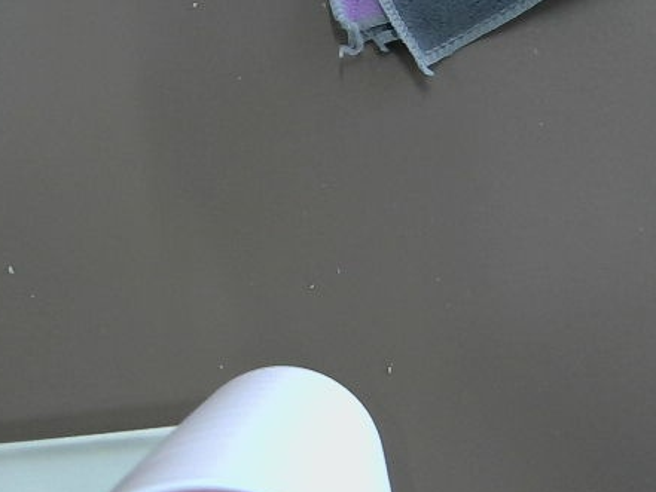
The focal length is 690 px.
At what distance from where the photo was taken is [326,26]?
32.2cm

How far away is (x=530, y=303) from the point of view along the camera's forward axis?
0.305 m

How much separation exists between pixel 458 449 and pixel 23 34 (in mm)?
306

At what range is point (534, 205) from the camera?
303 mm

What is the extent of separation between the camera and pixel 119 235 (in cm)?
35.5

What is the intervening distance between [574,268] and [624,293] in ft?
0.074

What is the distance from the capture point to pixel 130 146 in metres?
0.351

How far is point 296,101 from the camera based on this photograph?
328 mm

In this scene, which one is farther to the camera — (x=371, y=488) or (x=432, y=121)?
(x=432, y=121)

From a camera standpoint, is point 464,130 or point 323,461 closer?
point 323,461

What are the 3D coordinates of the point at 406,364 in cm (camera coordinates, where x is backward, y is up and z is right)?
(-32.0, -5.5, 3.6)

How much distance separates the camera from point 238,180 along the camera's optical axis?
13.28 inches

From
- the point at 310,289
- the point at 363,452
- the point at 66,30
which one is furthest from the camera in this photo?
the point at 66,30

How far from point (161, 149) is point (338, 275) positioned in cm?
11.1

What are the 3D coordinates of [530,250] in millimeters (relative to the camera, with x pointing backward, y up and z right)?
(-304, -2, 90)

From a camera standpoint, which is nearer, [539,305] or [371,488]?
[371,488]

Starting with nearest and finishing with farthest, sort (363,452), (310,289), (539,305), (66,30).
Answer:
1. (363,452)
2. (539,305)
3. (310,289)
4. (66,30)

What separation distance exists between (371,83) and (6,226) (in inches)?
8.27

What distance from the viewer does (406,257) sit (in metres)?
0.318

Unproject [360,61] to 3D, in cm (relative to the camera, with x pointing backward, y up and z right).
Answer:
(-31.9, 8.7, 1.5)

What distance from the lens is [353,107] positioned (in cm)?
32.1

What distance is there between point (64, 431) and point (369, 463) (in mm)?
242

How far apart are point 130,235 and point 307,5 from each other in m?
0.146
